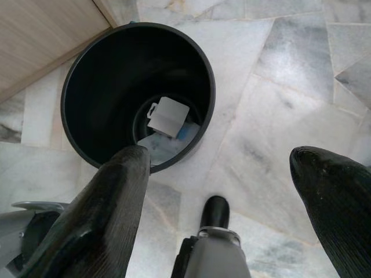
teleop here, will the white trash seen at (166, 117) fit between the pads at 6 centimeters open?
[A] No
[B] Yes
A
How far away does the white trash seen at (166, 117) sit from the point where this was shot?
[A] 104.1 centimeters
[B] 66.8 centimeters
B
